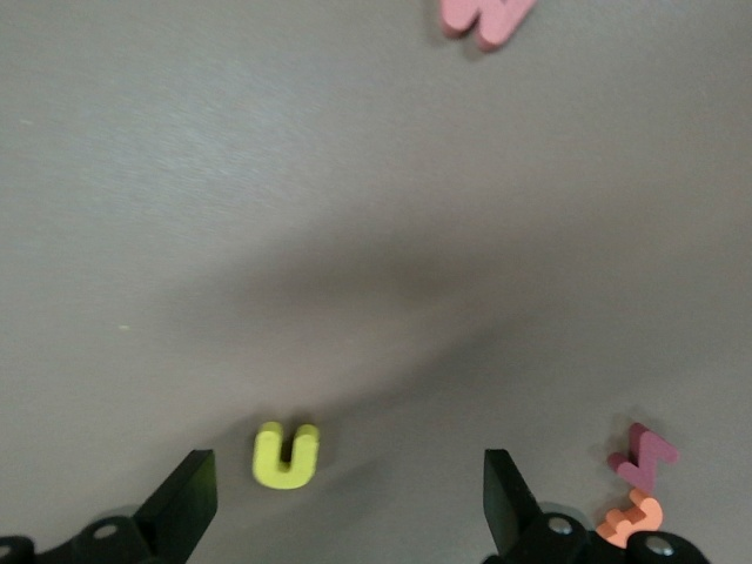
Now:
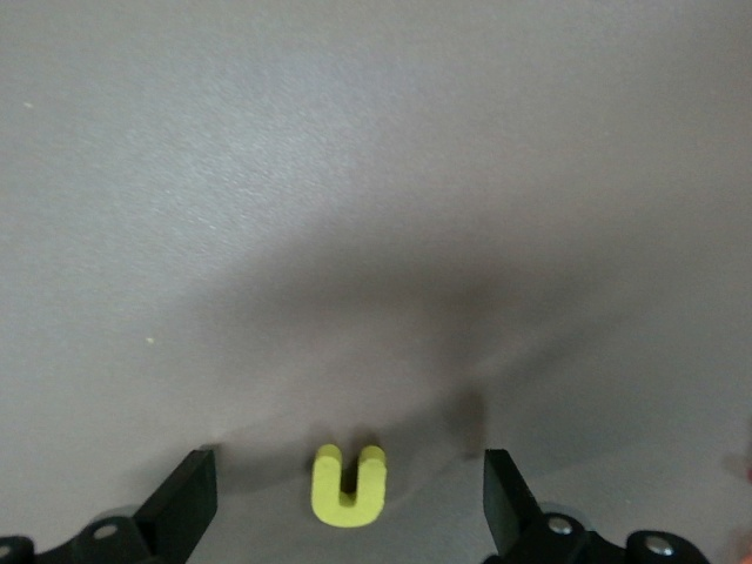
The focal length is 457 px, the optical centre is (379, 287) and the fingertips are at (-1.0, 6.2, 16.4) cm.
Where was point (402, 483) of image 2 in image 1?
[331, 456]
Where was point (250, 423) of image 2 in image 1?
[205, 401]
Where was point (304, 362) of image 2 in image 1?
[259, 351]
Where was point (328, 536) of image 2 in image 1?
[265, 496]
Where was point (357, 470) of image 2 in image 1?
[293, 443]
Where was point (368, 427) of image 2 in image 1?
[305, 408]
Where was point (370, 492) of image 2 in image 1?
[303, 462]
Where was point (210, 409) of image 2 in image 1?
[171, 388]
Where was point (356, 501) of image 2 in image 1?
[291, 468]
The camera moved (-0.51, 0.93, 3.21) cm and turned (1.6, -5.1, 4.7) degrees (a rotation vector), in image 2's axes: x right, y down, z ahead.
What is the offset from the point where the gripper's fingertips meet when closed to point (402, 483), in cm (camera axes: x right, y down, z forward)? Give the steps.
In image 1: (331, 456)
Lens distortion: small
Without the rotation = (331, 456) rotated by (-1.6, 5.1, -4.7) degrees = (386, 472)
Parallax in x = 386 − 402 = -16 px
Pixels from centre = 386 − 379 = 7 px
Depth = (focal length × move right − pixels from centre × move ahead) ÷ parallax = (457 × (-0.51) − 7 × 3.21) ÷ (-16) = (-233.07 − 22.47) ÷ (-16) = -255.54 ÷ (-16) = 16.0 cm
Right of the camera = (x − centre x) × depth ÷ focal length = (402 − 379) × 16.0 ÷ 457 = 0.8 cm
Down from the camera = (y − centre y) × depth ÷ focal length = (483 − 287) × 16.0 ÷ 457 = 6.9 cm
Offset = (right, down, depth) − fingertips = (0.8, 6.9, 16.0) − (-1.0, 6.2, 16.4) = (1.8, 0.7, -0.4) cm
Would the fingertips close on that exact spot? yes
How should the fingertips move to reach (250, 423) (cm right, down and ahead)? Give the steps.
In image 1: (205, 401)
Lens distortion: small, but there's too little parallax to triangulate reliably
Depth by eye ≈ 14.6 cm
Right of the camera = (x − centre x) × depth ÷ focal length = (250 − 379) × 14.6 ÷ 457 = -4.1 cm
Down from the camera = (y − centre y) × depth ÷ focal length = (423 − 287) × 14.6 ÷ 457 = 4.3 cm
Offset = (right, down, depth) − fingertips = (-4.1, 4.3, 14.6) − (-1.0, 6.2, 16.4) = (-3.1, -1.9, -1.8) cm
Would the fingertips close on that exact spot? no
